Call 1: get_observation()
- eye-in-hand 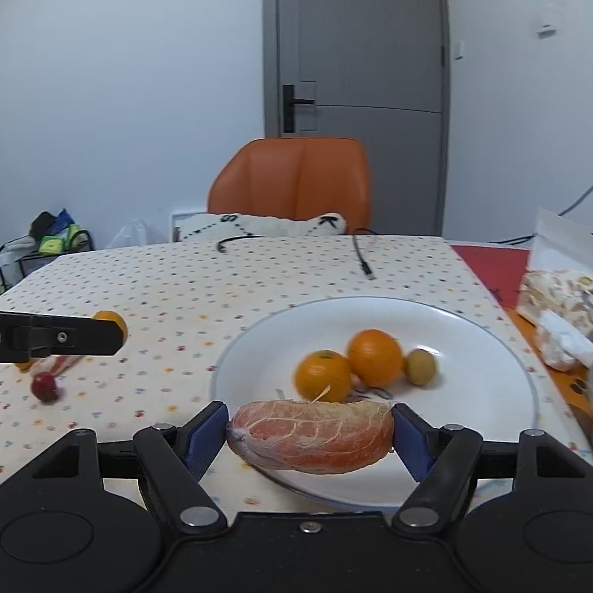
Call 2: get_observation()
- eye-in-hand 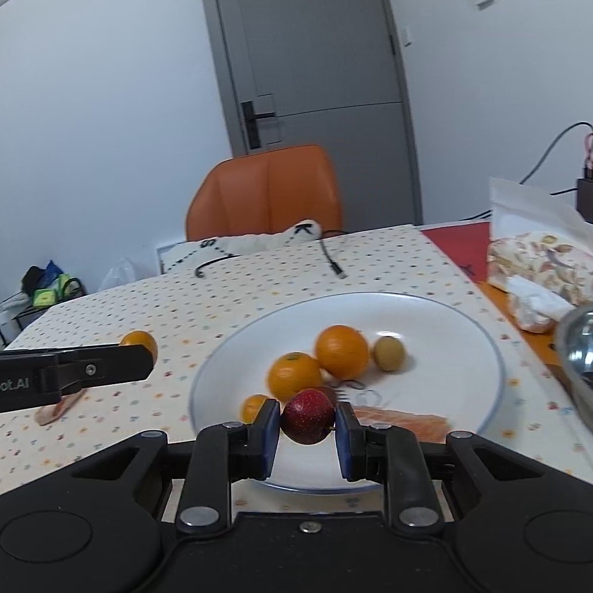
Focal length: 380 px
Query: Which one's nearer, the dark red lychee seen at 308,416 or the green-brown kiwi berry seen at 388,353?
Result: the dark red lychee
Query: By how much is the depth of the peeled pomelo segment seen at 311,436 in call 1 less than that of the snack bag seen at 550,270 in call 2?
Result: 0.181 meters
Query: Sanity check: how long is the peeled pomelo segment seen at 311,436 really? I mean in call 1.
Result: 0.056 meters
